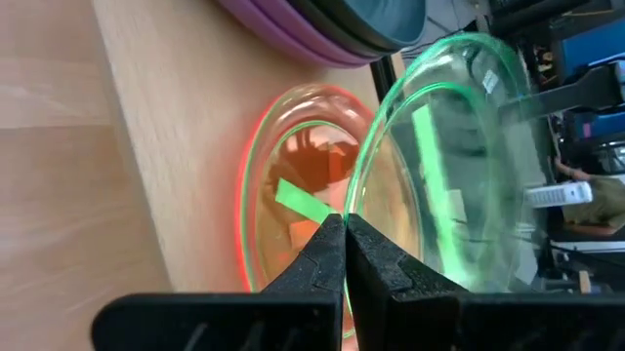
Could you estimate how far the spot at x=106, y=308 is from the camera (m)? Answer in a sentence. The scene depth at the spot at x=106, y=308 is 0.03 meters.
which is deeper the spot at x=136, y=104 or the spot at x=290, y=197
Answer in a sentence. Ranking the spot at x=136, y=104 and the spot at x=290, y=197 by depth, the farther comes out as the spot at x=290, y=197.
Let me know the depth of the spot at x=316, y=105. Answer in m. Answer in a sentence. Along the camera's viewing axis, the spot at x=316, y=105 is 0.17 meters out.
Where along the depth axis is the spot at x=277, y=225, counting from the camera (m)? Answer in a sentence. The camera is separated from the spot at x=277, y=225 by 0.15 meters.
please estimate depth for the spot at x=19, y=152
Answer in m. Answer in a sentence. Measured from the camera, the spot at x=19, y=152 is 0.19 meters away.
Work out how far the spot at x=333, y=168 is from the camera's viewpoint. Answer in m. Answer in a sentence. The spot at x=333, y=168 has a depth from the camera of 0.19 meters.
